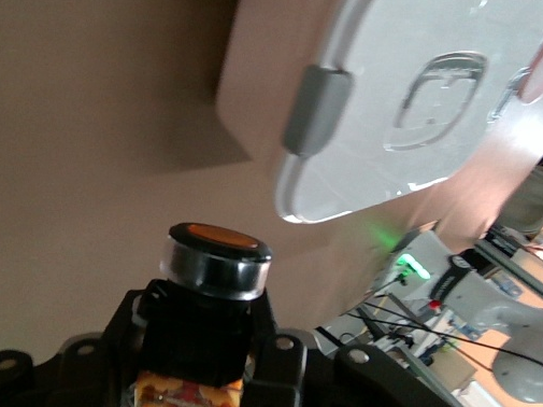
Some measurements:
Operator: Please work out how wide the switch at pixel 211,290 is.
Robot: It's about 3.6 cm across.
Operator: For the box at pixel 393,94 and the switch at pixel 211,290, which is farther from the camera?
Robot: It's the box.
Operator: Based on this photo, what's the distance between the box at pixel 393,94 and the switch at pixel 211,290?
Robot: It comes to 25.1 cm.
